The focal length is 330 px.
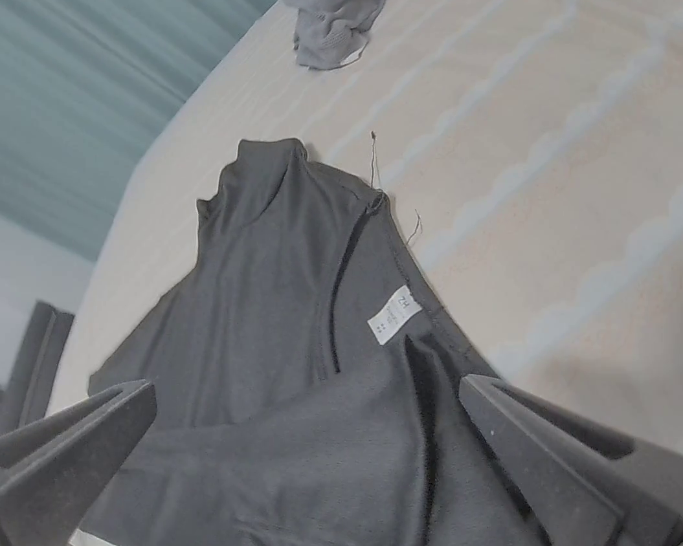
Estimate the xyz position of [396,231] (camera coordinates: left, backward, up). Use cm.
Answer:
(-3.6, -21.9, 2.6)

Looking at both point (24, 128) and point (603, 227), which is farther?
point (24, 128)

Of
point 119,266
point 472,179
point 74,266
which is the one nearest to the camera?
point 472,179

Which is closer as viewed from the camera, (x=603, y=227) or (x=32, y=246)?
(x=603, y=227)

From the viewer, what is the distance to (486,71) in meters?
0.22

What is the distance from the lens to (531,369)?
0.465 feet

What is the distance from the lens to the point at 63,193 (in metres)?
1.69

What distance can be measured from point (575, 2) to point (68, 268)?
294.5 centimetres

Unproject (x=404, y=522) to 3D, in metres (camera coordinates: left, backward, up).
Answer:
(-0.032, -0.142, -0.118)

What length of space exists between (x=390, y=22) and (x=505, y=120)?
252mm

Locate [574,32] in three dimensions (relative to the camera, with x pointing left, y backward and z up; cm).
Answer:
(-16.9, -17.1, 15.7)

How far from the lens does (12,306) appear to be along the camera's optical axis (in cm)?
163.0

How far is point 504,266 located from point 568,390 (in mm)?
67

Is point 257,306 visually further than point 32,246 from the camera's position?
No

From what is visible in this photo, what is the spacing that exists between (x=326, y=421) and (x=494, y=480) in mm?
98

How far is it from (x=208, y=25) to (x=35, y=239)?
6.709 ft

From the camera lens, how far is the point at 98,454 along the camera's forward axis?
2.44 inches

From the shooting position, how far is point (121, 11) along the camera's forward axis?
101.2cm

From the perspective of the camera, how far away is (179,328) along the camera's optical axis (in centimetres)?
36.1

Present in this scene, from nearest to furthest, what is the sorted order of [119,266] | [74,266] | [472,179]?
[472,179]
[119,266]
[74,266]

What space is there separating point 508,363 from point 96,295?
0.97 metres

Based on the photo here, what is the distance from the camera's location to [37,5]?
835 millimetres

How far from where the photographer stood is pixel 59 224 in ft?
6.16
